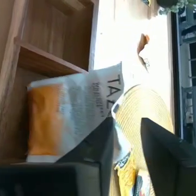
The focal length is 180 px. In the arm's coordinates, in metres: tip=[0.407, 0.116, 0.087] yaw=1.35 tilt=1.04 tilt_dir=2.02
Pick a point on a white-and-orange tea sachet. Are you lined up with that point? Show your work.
White-and-orange tea sachet: pixel (68, 117)
Where the gripper would land, going straight down: (39, 128)
Error right in the image ≈ -0.013 m (as if seen from straight overhead; perspective puts the point's pixel right of the landing spot)
Error up in the image ≈ 0.006 m
Image right, in the arm's axes = (cos(yaw), sin(yaw)) = (cos(1.35), sin(1.35)) = (0.219, 0.976)
Image up, in the arm's axes = (-sin(yaw), cos(yaw)) = (-0.976, 0.219)
Move = error right · image right + error up · image up = -0.013 · (0.219, 0.976) + 0.006 · (-0.976, 0.219) = (-0.009, -0.011) m
New position = tip + move = (0.407, 0.116) + (-0.009, -0.011) = (0.398, 0.105) m
Distance to move = √((-0.009)² + (-0.011)²) = 0.014 m
Lined up (within 0.02 m)? 0.014 < 0.02, so yes
